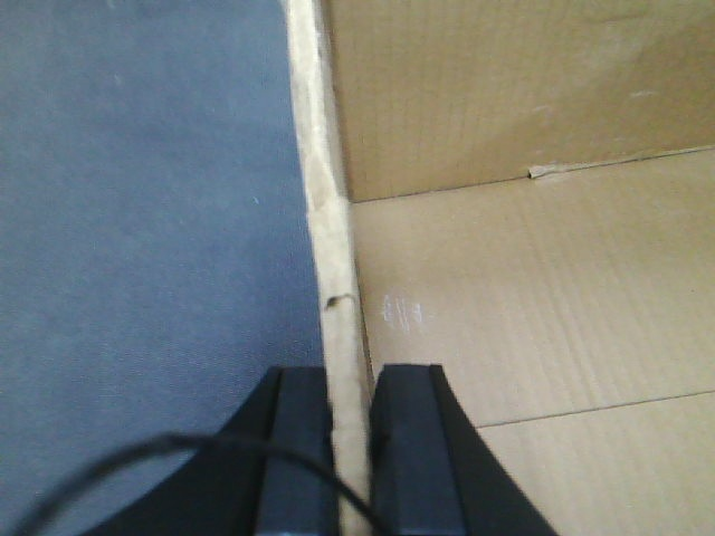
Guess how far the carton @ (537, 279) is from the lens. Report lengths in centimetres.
31.3
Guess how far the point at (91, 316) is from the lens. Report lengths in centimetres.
45.7
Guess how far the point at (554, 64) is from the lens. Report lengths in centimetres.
25.5
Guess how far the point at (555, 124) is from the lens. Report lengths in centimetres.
29.0
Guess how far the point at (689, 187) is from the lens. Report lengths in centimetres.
32.5
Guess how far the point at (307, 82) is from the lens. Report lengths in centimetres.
11.7
